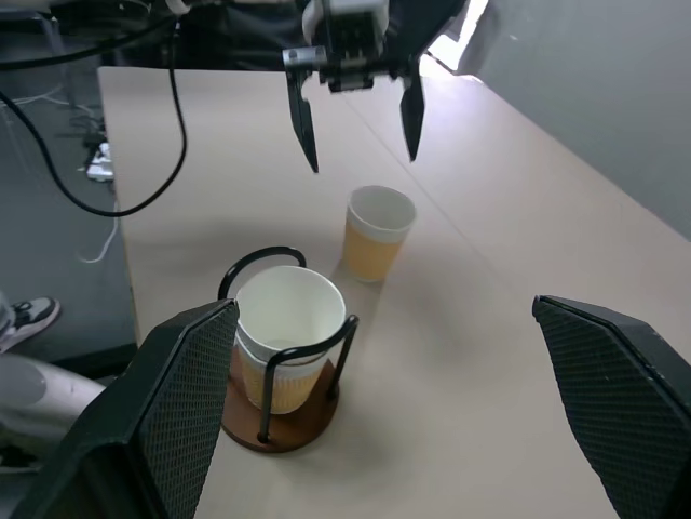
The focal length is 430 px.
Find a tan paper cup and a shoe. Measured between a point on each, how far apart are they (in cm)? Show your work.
Tan paper cup: pixel (380, 216), depth ~ 46.4 cm
Shoe: pixel (32, 316), depth ~ 122.7 cm
Offset across the image ~ 93.2 cm
Depth offset = 122.7 - 46.4 = 76.3 cm
Total distance = sqrt(offset across the image**2 + depth offset**2) = sqrt(93.2**2 + 76.3**2) = 120.4 cm
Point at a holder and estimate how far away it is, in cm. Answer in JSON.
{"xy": [298, 427], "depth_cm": 33.2}
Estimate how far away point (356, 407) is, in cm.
36.0
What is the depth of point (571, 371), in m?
0.089
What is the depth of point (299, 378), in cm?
29.2
